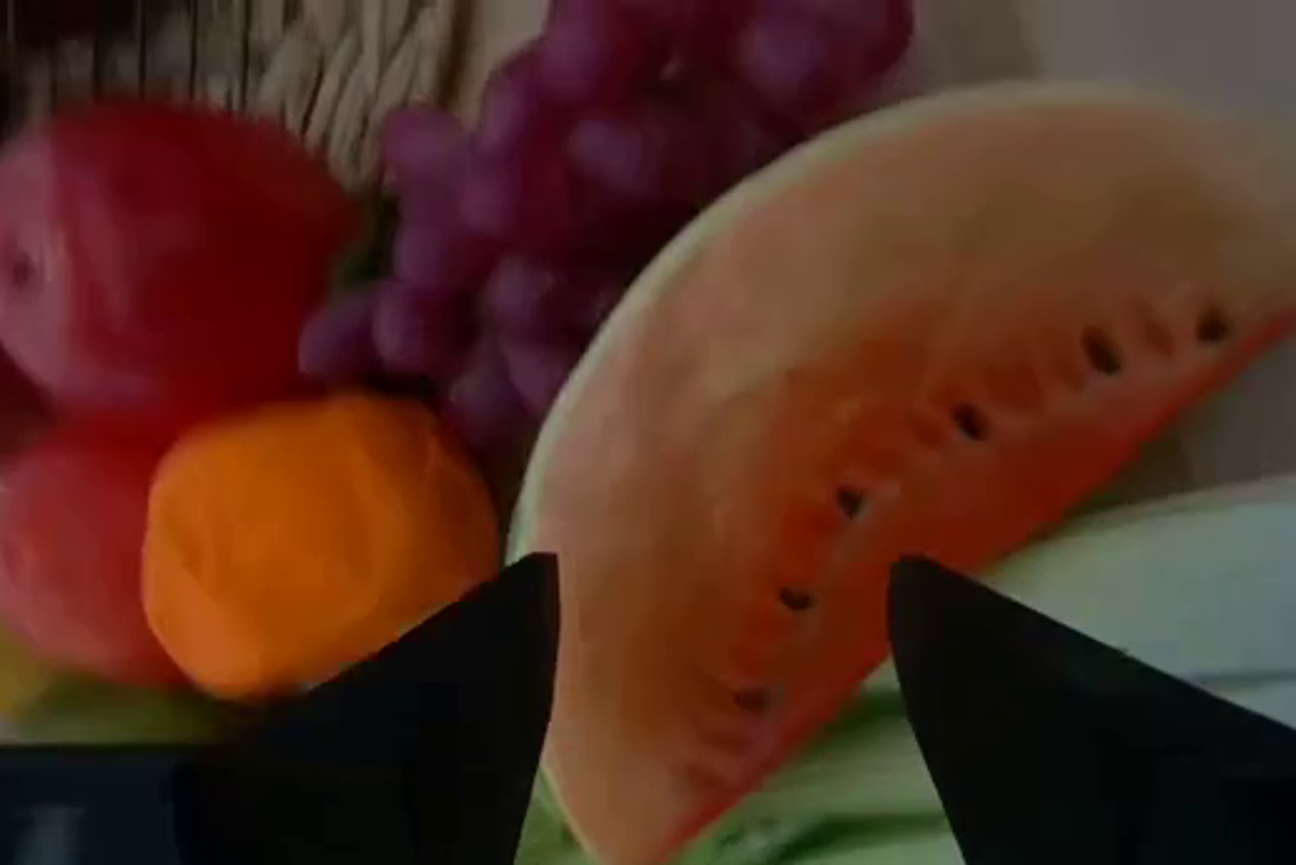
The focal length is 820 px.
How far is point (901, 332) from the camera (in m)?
0.125
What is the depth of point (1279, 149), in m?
0.121
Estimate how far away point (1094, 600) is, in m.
0.124
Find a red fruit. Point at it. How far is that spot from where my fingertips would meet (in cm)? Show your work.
Where the fingertips would meet: at (739, 600), depth: about 11.0 cm
Red fruit: at (166, 221), depth: about 16.2 cm
Forward = object depth - fingertip depth = 16.2 - 11.0 = 5.2 cm
Right of the fingertips: about -11.0 cm
Down from the fingertips: about -6.7 cm
Distance = sqrt(forward^2 + right^2 + down^2) = sqrt(5.2^2 + (-11.0)^2 + (-6.7)^2) = 13.9 cm
